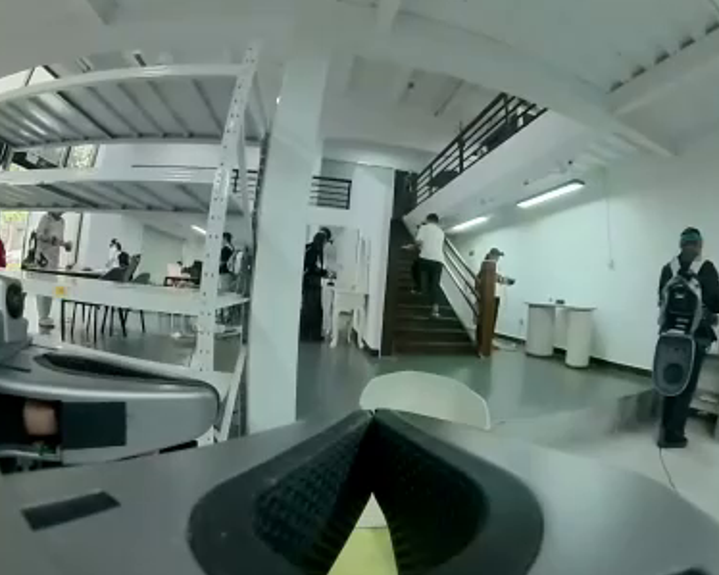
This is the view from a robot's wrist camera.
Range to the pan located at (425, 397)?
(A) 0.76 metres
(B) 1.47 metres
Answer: A
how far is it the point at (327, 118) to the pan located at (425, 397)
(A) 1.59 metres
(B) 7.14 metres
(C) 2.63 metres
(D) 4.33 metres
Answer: B
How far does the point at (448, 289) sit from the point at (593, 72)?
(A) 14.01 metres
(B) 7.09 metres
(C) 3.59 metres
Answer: C
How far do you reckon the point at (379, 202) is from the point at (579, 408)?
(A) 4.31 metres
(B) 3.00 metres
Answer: B
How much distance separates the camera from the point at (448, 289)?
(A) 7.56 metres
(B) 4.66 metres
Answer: B
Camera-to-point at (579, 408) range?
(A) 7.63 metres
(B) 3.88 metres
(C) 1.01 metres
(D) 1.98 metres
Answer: D
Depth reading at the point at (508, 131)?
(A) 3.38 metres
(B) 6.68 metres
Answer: A
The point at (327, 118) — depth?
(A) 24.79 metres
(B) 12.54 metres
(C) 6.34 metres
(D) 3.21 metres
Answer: C
